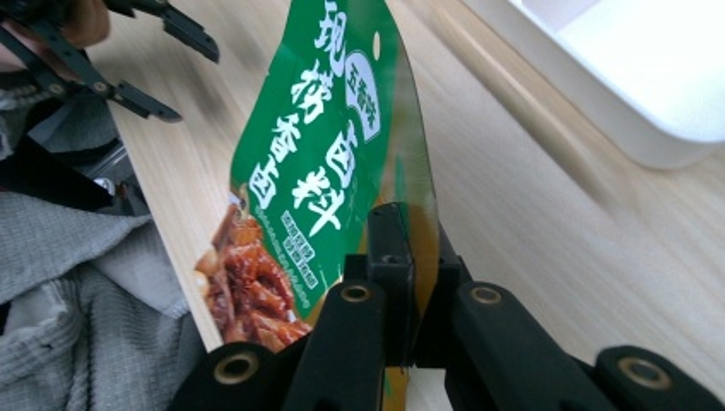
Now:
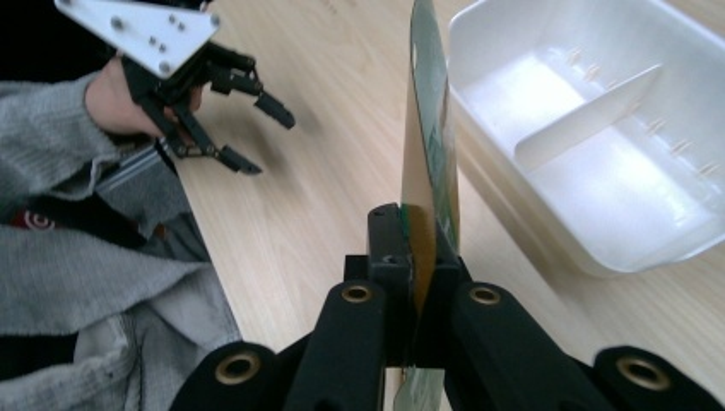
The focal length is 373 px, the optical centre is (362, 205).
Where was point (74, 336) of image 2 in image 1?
[5, 307]
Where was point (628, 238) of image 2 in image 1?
[708, 108]
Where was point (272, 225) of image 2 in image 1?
[216, 155]
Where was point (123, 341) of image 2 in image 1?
[62, 308]
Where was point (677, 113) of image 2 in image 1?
out of view
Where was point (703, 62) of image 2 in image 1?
out of view
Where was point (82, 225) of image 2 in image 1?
[27, 186]
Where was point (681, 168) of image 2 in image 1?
out of view
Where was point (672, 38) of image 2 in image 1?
out of view
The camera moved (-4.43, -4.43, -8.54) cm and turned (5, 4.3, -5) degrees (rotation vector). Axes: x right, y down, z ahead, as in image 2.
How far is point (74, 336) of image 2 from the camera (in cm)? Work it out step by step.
In image 1: (5, 307)
Lens distortion: small
Corrected for the turn = (5, 307) rotated by (-5, -4.3, 5) degrees = (-74, 316)
Shift in x = -74 - 74 = -148 px
Pixels from centre = -74 - 362 = -436 px
Depth = (focal length * move right - pixels from centre * move ahead) / shift = (373 * (-4.43) - (-436) * (-8.54)) / (-148) = (-1652.39 - 3723.44) / (-148) = -5375.83 / (-148) = 36.3 cm
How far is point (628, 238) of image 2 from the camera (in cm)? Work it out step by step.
In image 1: (708, 108)
Lens distortion: small
Corrected for the turn = (708, 108) rotated by (-5, -4.3, 5) degrees = (660, 174)
Shift in y = 174 - 238 = -64 px
Pixels from centre = 174 - 205 = -31 px
Depth = (focal length * move down - pixels from centre * move ahead) / shift = (373 * (-4.43) - (-31) * (-8.54)) / (-64) = (-1652.39 - 264.74) / (-64) = -1917.13 / (-64) = 30.0 cm
